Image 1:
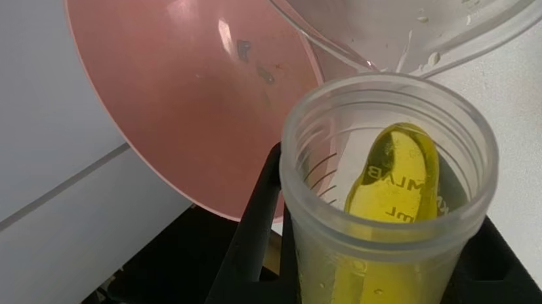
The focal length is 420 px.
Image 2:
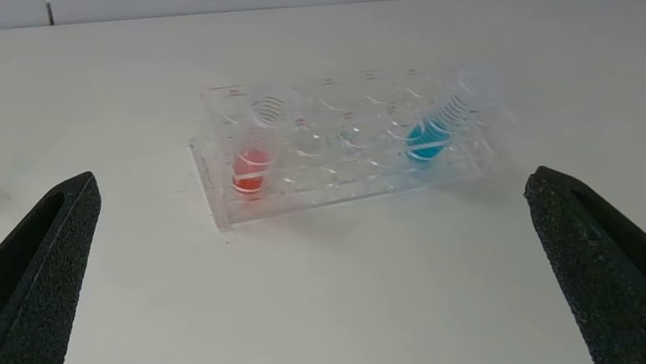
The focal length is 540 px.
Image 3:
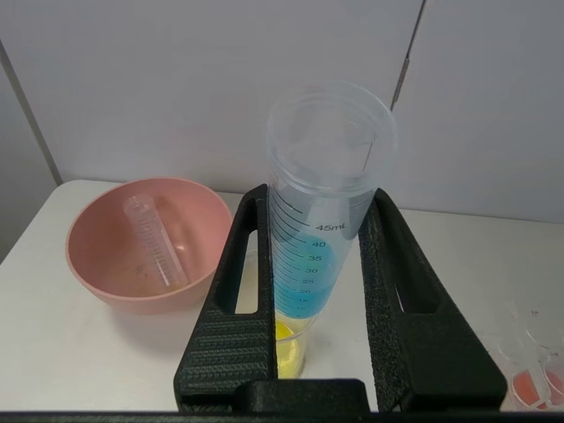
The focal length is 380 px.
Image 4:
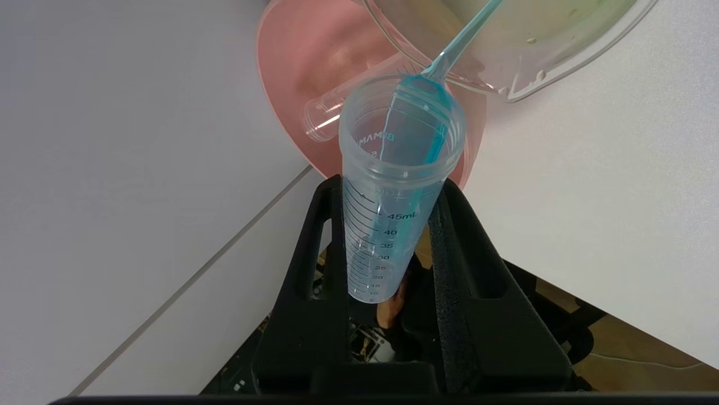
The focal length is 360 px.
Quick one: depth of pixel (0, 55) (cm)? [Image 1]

About 26.6 centimeters.

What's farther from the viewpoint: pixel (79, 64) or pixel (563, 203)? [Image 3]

Pixel (563, 203).

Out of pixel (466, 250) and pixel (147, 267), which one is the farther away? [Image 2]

Pixel (466, 250).

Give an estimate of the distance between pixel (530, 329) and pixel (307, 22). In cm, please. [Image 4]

About 21.1 centimeters.

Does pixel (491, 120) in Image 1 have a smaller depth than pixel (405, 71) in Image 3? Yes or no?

Yes.

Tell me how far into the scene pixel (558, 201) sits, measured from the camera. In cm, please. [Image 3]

About 48.1 centimeters.

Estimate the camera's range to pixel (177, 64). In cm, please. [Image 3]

About 37.3 centimeters.

